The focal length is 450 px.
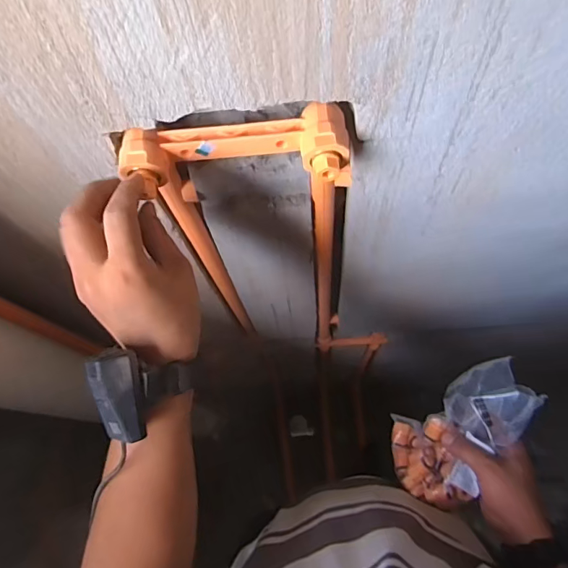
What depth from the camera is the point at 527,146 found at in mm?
393

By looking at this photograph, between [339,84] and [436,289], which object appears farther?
[436,289]

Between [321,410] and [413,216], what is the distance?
1186 mm

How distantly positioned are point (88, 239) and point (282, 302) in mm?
473

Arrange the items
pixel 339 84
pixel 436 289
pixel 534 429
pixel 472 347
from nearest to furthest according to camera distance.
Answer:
pixel 339 84 < pixel 436 289 < pixel 472 347 < pixel 534 429

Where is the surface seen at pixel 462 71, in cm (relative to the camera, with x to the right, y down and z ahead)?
(12.3, -14.6, 31.0)

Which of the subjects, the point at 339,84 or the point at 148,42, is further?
the point at 339,84

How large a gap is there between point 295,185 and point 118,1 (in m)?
0.234

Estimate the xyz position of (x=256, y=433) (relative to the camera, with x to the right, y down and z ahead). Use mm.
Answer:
(-100, 534, 1613)

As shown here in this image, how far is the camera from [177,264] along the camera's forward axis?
14.65 inches

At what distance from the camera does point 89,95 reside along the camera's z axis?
31.7 cm

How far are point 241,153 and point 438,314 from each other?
606 mm

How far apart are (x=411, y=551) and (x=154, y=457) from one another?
10.94 inches

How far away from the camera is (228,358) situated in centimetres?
163.1

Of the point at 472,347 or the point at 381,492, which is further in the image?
the point at 472,347

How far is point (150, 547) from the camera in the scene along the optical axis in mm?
374

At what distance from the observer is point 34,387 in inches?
22.31

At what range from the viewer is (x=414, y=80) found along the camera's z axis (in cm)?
31.7

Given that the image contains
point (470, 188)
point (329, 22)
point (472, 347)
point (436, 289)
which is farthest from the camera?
point (472, 347)

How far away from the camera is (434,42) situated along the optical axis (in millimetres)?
287

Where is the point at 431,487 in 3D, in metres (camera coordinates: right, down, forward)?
(0.184, 0.254, 0.562)

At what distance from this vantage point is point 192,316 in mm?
369

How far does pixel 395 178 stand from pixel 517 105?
118 mm
